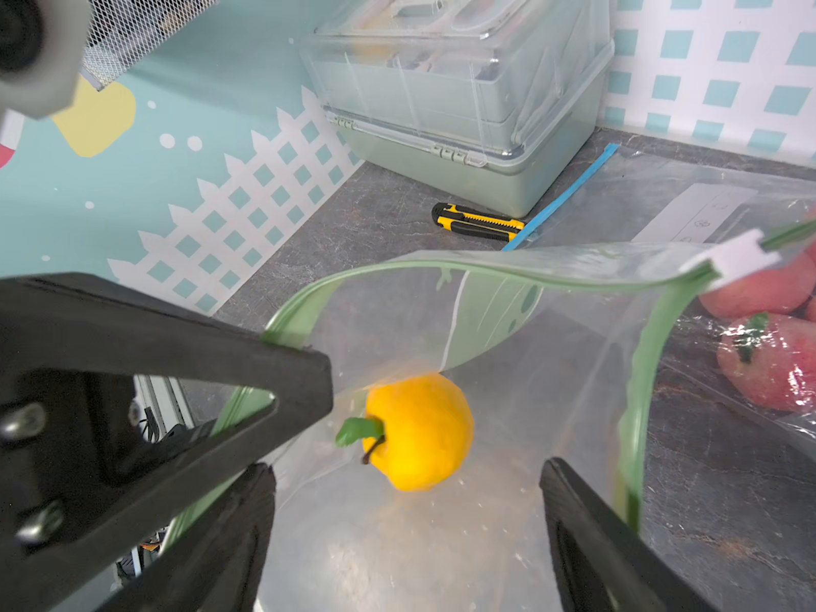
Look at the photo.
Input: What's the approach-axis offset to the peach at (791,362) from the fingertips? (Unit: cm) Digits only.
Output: 14.3
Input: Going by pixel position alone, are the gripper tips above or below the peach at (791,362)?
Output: below
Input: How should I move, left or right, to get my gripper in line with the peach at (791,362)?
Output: right
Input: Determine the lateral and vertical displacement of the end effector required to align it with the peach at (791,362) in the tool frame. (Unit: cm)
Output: right 28.0, down 6.4
